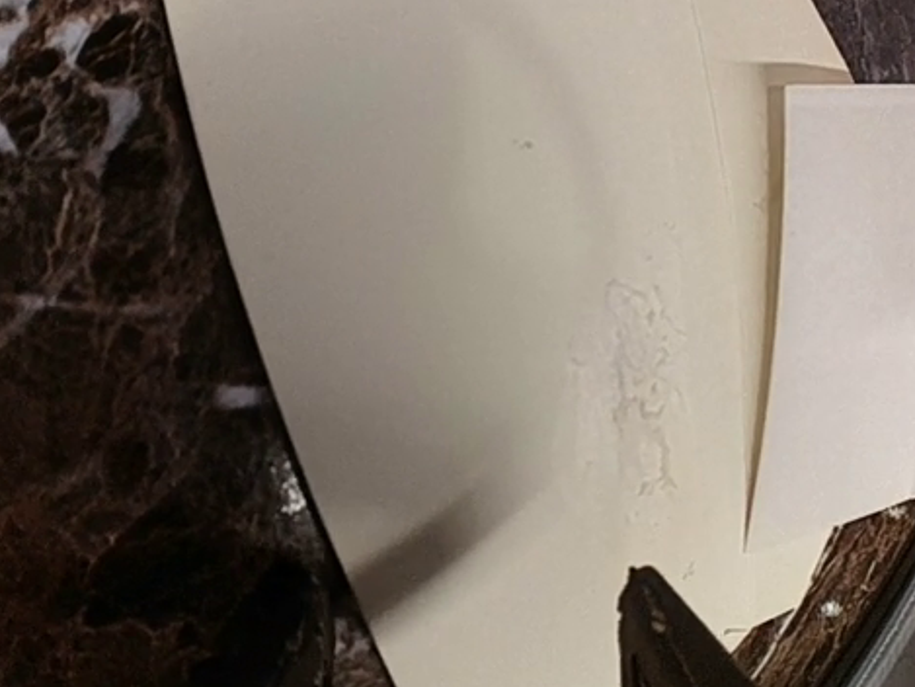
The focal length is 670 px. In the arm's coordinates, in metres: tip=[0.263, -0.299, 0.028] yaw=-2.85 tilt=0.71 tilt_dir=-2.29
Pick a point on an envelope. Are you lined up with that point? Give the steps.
Envelope: at (441, 168)
Spot straight below the gripper: (427, 565)
Gap right in the picture ~ 0.004 m
Gap up in the picture ~ 0.066 m
Picture right, in the arm's axes = (cos(yaw), sin(yaw)) = (cos(-2.85), sin(-2.85)) = (-0.958, -0.287)
Picture up, in the arm's axes = (-sin(yaw), cos(yaw)) = (0.287, -0.958)
Move = gap right * picture right + gap up * picture up = 0.004 * (-0.958, -0.287) + 0.066 * (0.287, -0.958) = (0.015, -0.064) m
Goal = tip + move = (0.263, -0.299) + (0.015, -0.064) = (0.278, -0.363) m
Distance to move = sqrt(0.015**2 + (-0.064)**2) = 0.066 m
Lined up (within 0.02 m)? 0.066 >= 0.02, so no
